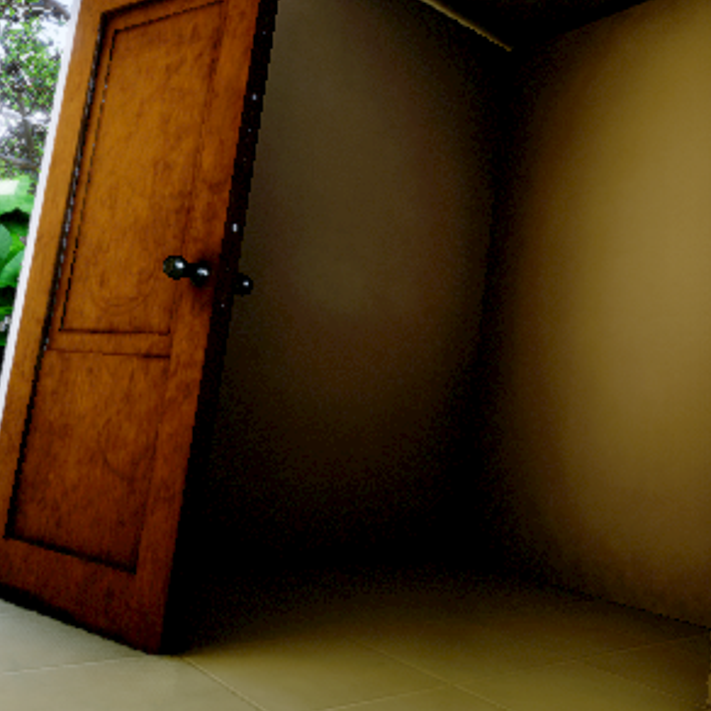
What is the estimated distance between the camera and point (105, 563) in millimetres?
2360

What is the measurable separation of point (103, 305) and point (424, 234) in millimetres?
1767

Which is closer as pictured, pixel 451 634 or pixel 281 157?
pixel 451 634

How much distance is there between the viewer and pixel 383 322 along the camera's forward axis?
3.74m

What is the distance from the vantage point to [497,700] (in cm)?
193

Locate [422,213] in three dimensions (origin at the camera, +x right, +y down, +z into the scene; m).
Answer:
(0.36, -0.72, 3.87)

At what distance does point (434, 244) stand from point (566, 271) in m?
0.69

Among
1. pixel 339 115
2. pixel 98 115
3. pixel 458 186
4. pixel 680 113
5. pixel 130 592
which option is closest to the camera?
pixel 130 592

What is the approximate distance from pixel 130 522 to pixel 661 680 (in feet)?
5.10

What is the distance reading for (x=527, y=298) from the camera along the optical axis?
3831 millimetres

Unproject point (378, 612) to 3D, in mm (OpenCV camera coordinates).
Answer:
(104, 873, 2746)

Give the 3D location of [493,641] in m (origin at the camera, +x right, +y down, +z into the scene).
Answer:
(0.45, 0.89, 2.46)

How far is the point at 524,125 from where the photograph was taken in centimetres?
402

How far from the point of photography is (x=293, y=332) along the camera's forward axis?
3469 mm

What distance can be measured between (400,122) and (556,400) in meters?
1.55

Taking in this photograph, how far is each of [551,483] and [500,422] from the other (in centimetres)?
45

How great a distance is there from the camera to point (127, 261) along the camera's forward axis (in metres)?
2.54

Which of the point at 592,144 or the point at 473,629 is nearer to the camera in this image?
the point at 473,629

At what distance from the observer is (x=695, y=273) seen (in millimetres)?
3046

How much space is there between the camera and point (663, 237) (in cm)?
320

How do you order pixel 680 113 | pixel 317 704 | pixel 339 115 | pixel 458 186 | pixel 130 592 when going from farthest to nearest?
pixel 458 186 > pixel 339 115 > pixel 680 113 > pixel 130 592 > pixel 317 704

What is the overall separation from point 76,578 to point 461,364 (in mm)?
2168

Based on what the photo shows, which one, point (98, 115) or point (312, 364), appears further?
point (312, 364)
